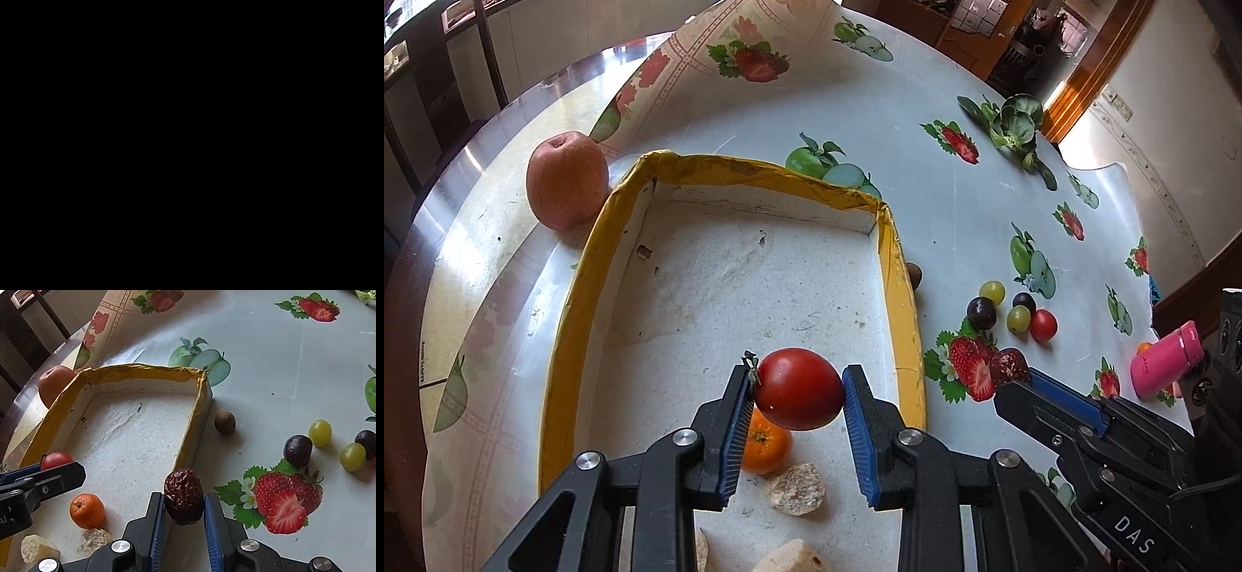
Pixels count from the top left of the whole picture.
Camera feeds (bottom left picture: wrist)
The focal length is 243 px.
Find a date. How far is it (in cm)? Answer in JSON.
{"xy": [182, 495], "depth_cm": 11.9}
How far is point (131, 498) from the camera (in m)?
0.23
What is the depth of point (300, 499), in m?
0.18
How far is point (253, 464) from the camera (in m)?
0.21
